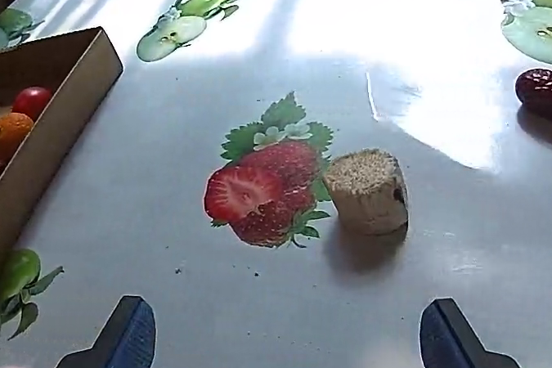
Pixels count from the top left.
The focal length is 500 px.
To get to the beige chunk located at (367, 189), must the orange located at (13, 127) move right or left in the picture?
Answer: right
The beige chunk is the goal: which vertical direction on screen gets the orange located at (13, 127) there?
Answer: down
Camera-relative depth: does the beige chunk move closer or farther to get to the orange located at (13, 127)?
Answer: farther
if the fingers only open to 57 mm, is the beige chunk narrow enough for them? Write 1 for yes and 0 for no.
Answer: 1
